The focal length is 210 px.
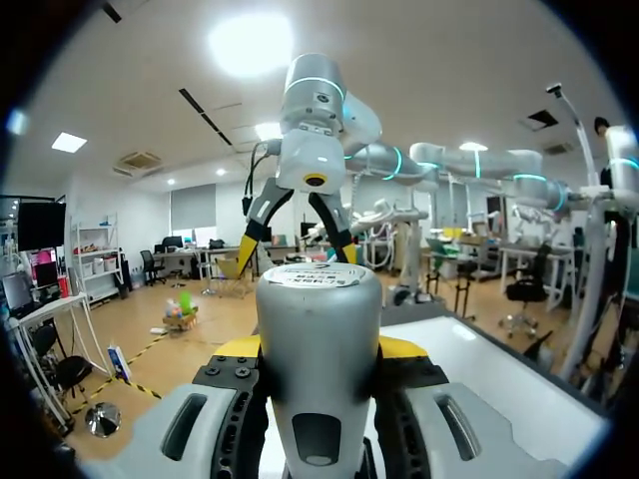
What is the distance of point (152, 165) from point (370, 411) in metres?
4.79

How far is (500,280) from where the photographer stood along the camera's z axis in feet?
10.12

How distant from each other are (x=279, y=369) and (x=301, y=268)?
43mm

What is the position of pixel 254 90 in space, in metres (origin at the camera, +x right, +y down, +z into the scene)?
(-0.771, -1.714, 1.746)

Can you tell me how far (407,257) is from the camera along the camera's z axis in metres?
2.25

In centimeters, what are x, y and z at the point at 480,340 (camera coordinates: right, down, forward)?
(41.9, 25.2, 41.2)

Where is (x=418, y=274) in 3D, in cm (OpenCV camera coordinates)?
(107.2, 31.8, 223.3)

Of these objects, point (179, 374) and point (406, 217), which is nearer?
point (179, 374)

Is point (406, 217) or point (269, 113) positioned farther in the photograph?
point (269, 113)

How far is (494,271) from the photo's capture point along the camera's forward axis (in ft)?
10.76

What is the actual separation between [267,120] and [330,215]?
9.525 ft

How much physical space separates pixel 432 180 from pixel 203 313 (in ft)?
10.06

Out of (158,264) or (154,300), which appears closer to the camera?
(154,300)

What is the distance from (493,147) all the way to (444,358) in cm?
438.4

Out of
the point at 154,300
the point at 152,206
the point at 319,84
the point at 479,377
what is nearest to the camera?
the point at 319,84

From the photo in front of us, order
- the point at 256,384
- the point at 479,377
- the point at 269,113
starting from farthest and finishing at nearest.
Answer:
the point at 269,113 > the point at 479,377 > the point at 256,384

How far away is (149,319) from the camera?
2.05m

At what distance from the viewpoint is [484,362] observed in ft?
1.05

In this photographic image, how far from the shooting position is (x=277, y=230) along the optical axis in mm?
5129

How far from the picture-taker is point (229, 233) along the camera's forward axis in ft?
16.15

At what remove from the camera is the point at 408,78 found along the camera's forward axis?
1568 millimetres

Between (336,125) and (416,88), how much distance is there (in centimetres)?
241.6

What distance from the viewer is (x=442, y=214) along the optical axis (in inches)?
176.83
